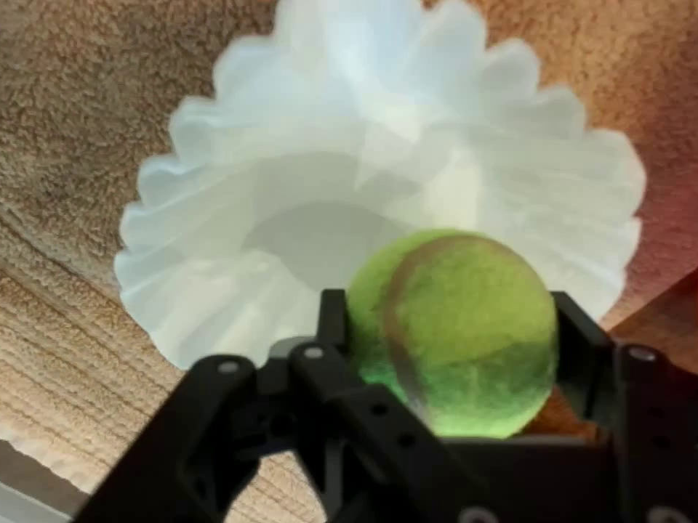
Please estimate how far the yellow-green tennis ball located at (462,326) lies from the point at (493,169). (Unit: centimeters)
About 6.6 centimeters
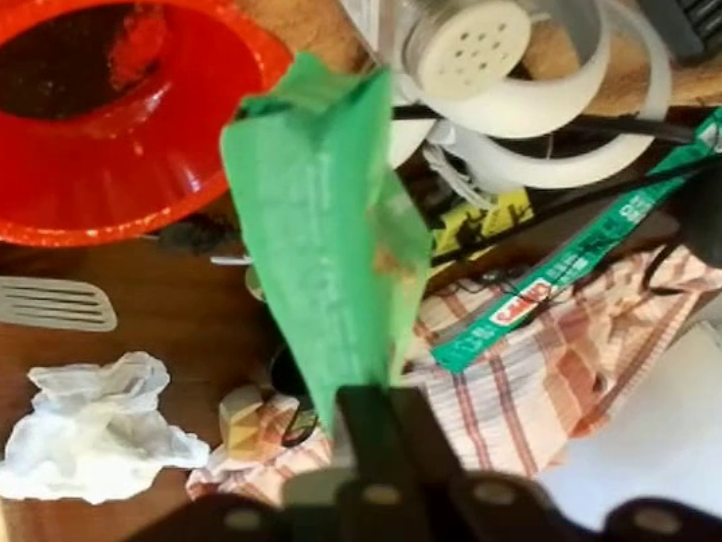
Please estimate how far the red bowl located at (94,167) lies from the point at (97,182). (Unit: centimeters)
About 0.7 centimeters
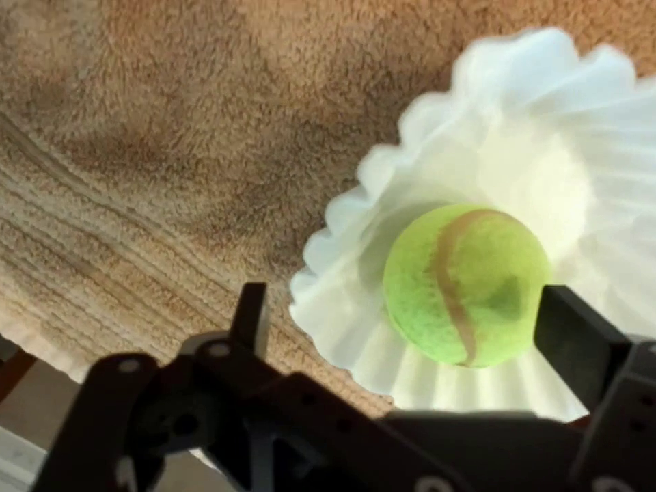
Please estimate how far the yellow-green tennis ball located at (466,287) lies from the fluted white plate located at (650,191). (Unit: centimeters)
About 7.5 centimeters
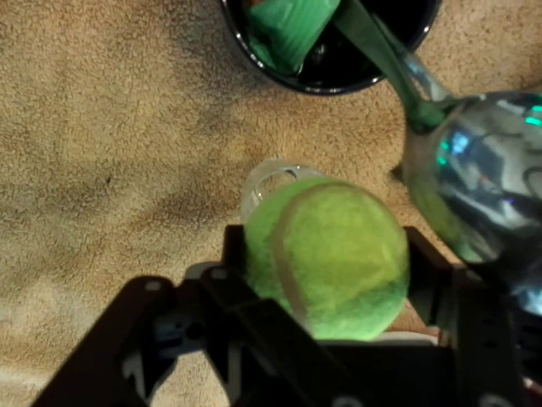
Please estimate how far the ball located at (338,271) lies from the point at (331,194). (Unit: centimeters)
About 2.8 centimeters
